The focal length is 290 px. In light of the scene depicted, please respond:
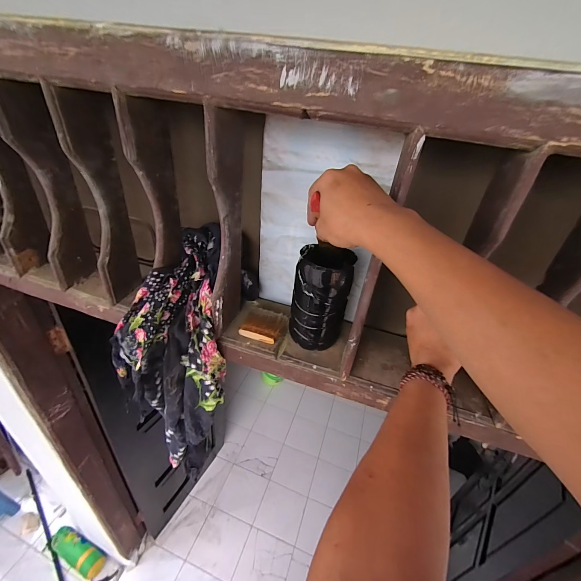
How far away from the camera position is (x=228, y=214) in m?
0.391

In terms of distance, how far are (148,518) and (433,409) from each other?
82.86 inches

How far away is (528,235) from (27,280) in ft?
2.705

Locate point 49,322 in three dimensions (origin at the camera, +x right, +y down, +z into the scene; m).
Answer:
(-0.715, 0.096, 0.857)

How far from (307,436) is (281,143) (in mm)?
2449

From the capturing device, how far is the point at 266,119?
418 millimetres

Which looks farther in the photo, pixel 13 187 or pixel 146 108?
pixel 13 187

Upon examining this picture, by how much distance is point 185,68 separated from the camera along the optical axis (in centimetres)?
29.4

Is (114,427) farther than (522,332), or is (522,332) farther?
(114,427)

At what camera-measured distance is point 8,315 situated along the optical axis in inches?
29.59

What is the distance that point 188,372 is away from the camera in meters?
0.459

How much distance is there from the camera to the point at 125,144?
35.1cm

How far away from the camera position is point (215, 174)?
1.113 feet

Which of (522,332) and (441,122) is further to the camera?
(441,122)

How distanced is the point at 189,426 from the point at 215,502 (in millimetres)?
1946

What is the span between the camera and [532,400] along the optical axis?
16.9 cm

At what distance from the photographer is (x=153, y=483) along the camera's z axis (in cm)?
158.2

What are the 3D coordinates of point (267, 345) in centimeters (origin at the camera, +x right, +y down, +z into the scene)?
(-3.7, 8.8, 46.2)

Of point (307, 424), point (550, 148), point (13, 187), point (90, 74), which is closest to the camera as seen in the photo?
point (550, 148)

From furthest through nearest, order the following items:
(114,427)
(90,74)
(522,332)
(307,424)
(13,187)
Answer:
(307,424) → (114,427) → (13,187) → (90,74) → (522,332)

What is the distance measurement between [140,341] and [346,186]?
14.31 inches

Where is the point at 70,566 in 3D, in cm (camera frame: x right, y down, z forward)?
(-126.1, 158.1, 165.7)

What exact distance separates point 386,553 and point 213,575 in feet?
7.236
